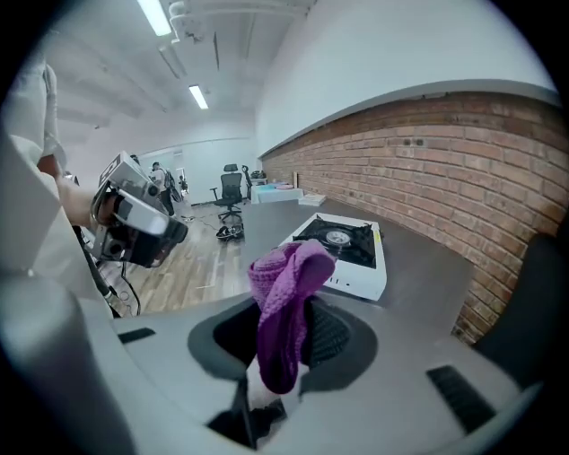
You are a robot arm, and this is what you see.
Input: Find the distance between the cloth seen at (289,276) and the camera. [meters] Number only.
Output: 0.07
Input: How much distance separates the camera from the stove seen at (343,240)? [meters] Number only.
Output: 0.37
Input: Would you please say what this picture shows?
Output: It shows a wide-angle view of a gripper holding a purple cloth in a room with a table, a portable stove and a brick wall.
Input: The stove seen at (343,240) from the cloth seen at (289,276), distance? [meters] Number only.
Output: 0.34
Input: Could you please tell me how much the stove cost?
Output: I can't tell the stove's price from a photo.
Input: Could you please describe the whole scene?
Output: A gripper holds a purple cloth near a dark table with a white portable stove on it, beside a brick wall. On the left, a person in light clothing has a handheld device at their hand. Further back are an office chair, another person and a white wall under ceiling lights.
